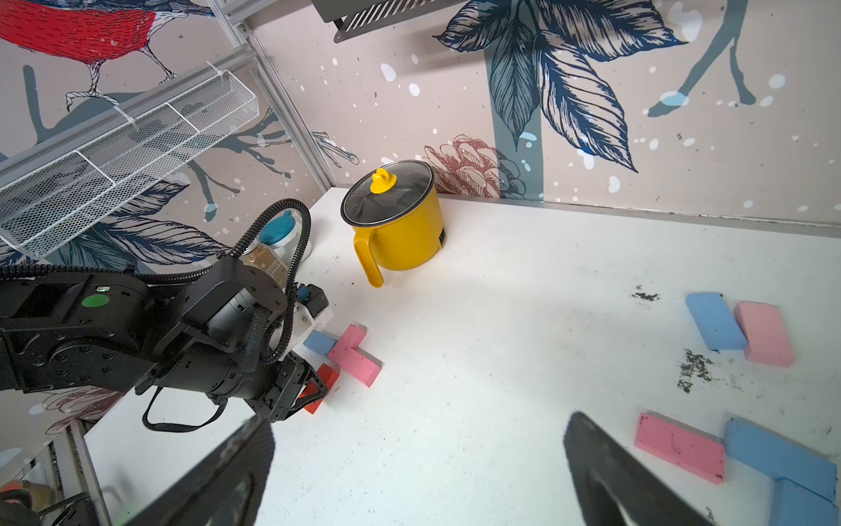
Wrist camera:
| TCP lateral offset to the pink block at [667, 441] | right by 22.9 centimetres |
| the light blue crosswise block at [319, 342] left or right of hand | left |
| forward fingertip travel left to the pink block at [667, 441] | 11.4 centimetres |
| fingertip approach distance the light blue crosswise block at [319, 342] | 31.3 centimetres |
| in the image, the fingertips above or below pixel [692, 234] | below |
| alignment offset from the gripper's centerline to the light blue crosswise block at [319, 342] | left by 16.4 centimetres, then down by 24.1 centimetres |
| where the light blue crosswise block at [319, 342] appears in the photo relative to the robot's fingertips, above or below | above |
